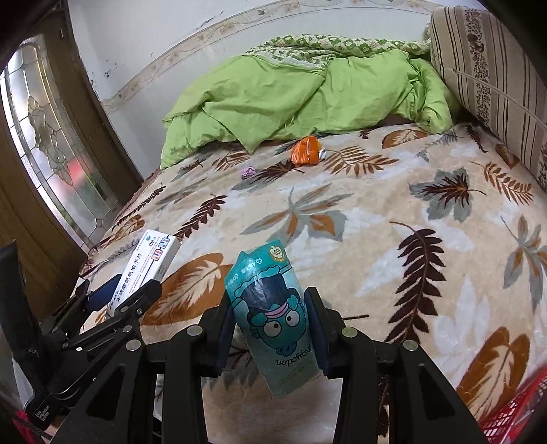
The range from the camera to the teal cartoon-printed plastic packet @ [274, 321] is 3.7 inches.
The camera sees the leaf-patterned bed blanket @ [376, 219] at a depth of 10.1 inches.
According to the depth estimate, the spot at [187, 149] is 26.8 inches from the camera.
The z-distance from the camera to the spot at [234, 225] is 13.8 inches.
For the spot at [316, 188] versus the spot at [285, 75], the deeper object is the spot at [285, 75].
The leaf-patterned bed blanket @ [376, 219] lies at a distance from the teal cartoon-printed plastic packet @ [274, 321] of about 8.8 inches.
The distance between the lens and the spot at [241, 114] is 21.1 inches.
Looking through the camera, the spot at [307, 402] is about 5.3 inches away.
